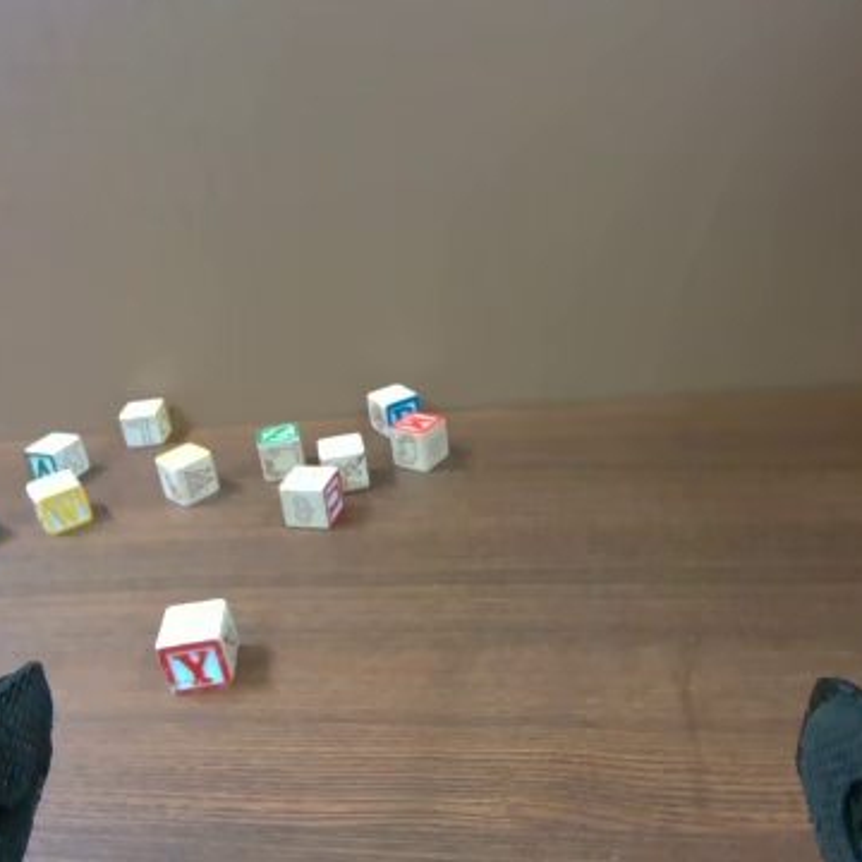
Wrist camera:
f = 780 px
1. Are my fingertips within 50 cm of the cube at pixel (197, 635)?
Yes.
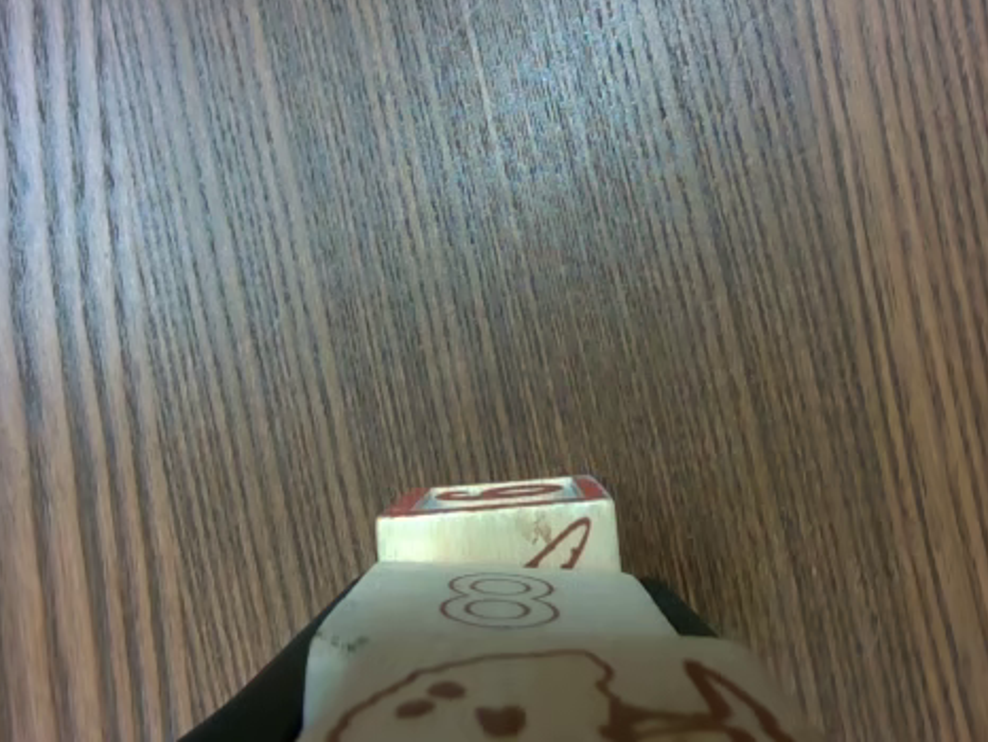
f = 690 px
2. Are my fingertips within 2.1 cm of the reddish-brown drawing at pixel (486, 692)?
No.
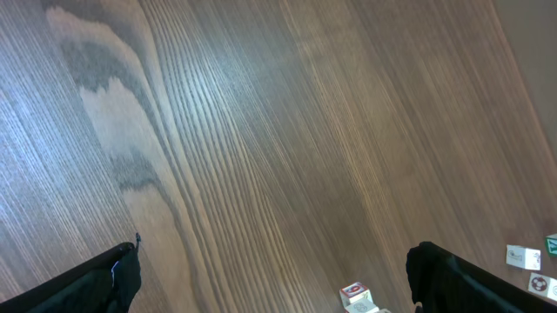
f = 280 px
3. Are my fingertips within 20 cm of the cube at pixel (354, 292)?
No.
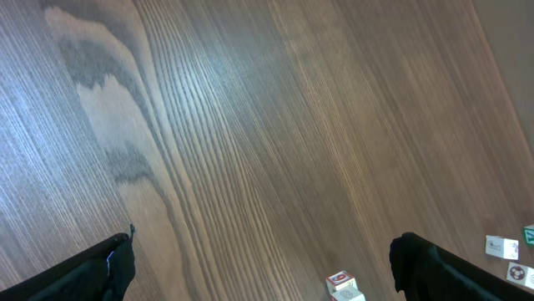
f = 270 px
4. Are my fingertips within 70 cm of the cube at pixel (342, 280)?
Yes.
